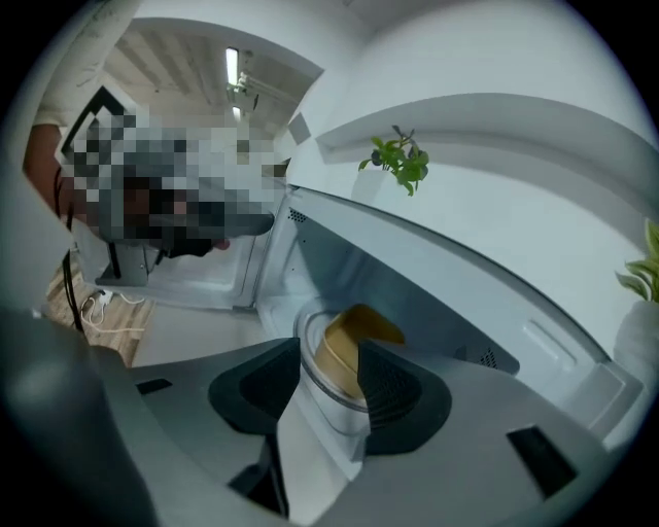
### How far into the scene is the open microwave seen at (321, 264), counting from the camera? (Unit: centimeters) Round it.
35 centimeters

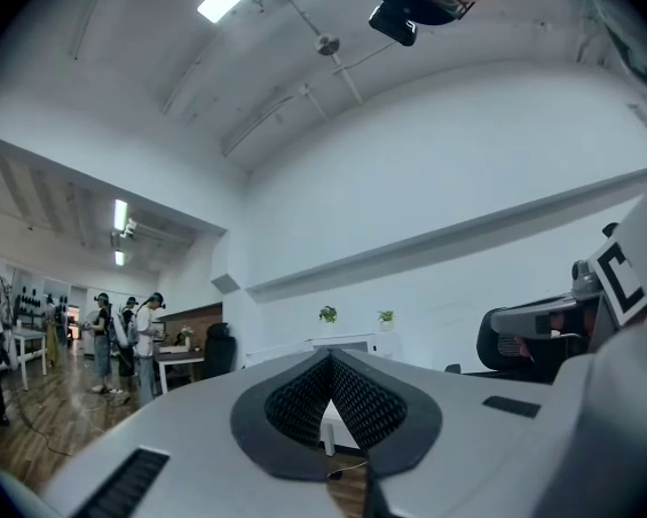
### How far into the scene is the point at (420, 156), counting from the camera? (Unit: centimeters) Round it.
100 centimeters

